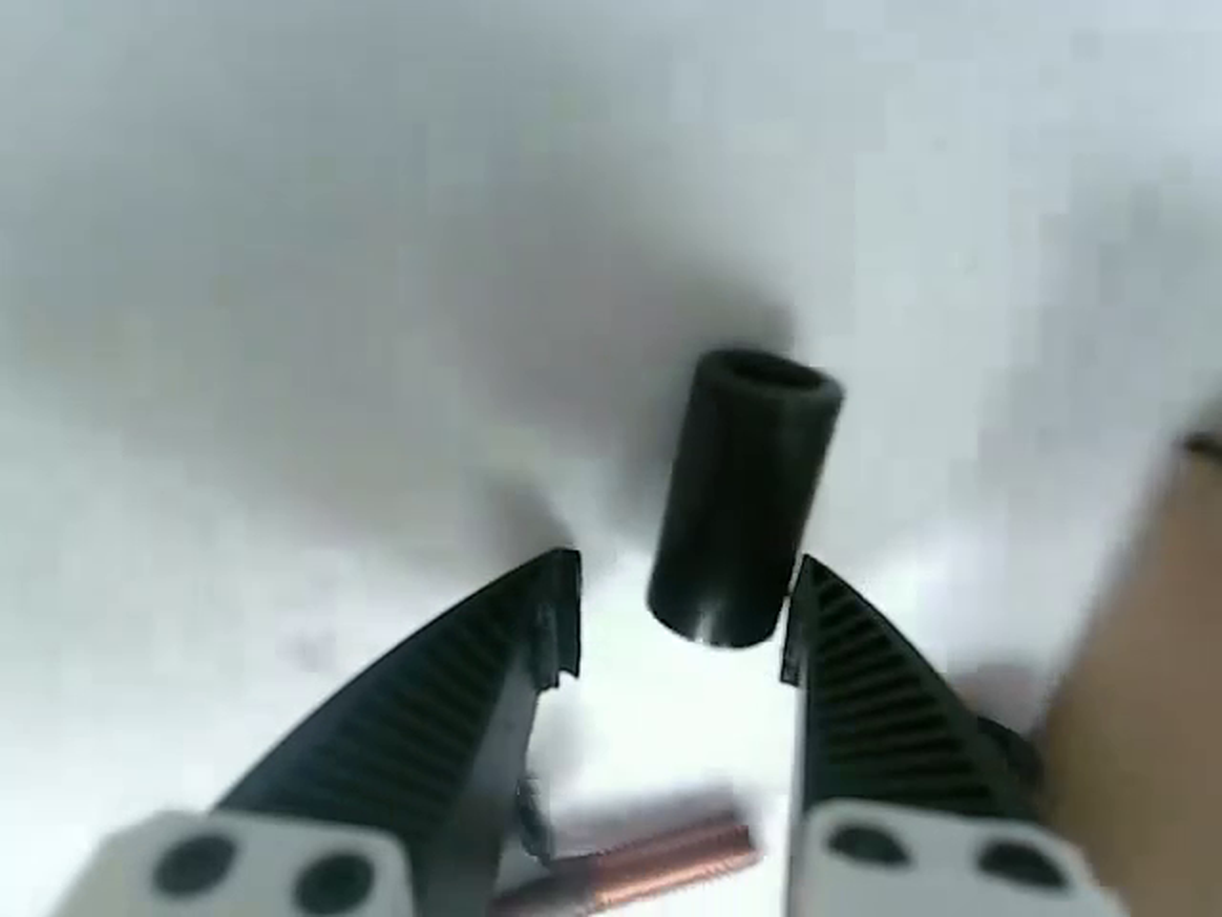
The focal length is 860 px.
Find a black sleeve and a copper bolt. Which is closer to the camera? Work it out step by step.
Black sleeve: at (743, 490), depth ≈ 10.4 cm
Copper bolt: at (631, 860), depth ≈ 13.5 cm
Compare the depths: 10.4 < 13.5
Answer: black sleeve
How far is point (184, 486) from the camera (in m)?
0.109
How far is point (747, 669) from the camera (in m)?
0.128
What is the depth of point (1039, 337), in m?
0.112
